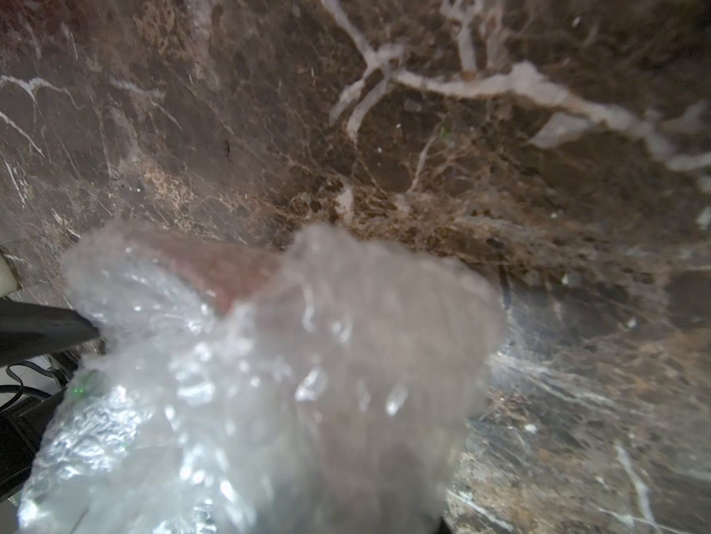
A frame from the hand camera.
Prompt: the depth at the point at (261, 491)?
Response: 0.063 m

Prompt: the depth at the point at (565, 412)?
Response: 0.116 m

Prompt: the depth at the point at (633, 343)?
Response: 0.098 m

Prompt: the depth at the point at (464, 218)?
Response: 0.107 m

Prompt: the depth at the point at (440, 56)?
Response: 0.093 m

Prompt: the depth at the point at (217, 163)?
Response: 0.151 m

